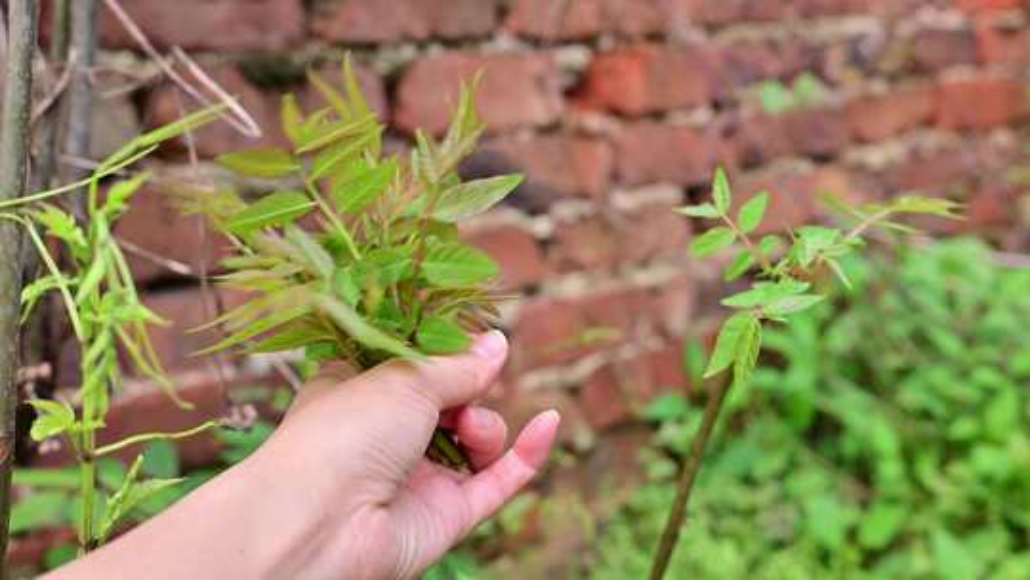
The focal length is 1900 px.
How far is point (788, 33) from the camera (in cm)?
286.2
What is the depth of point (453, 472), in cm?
133.4
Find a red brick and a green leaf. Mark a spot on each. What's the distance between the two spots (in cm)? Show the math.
Red brick: at (496, 90), depth ≈ 229.8 cm
Green leaf: at (363, 329), depth ≈ 112.5 cm
Offset across the image ≈ 27.3 cm
Depth offset = 229.8 − 112.5 = 117.3 cm
Straight-line distance = √(offset across the image² + depth offset²) = √(27.3² + 117.3²) = 120.4 cm
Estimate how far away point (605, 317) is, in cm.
254.6
